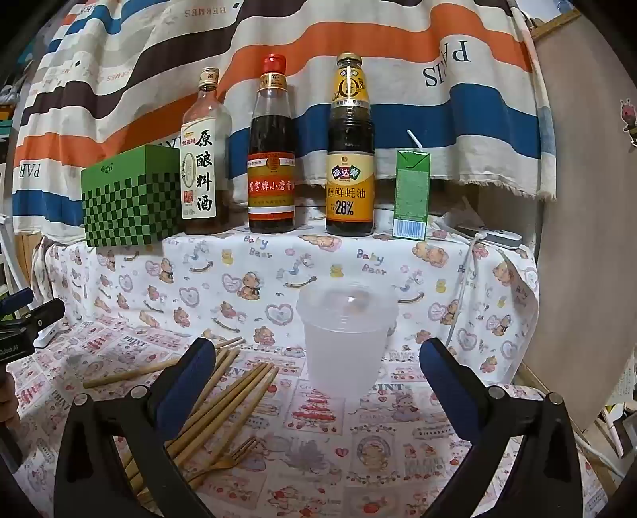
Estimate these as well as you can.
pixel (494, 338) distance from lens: 297 mm.
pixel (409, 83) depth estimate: 259 mm.
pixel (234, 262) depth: 288 mm.
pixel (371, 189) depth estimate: 275 mm.
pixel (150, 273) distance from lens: 302 mm.
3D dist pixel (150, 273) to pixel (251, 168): 214 mm.
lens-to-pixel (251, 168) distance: 283 mm.
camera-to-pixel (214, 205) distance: 299 mm.
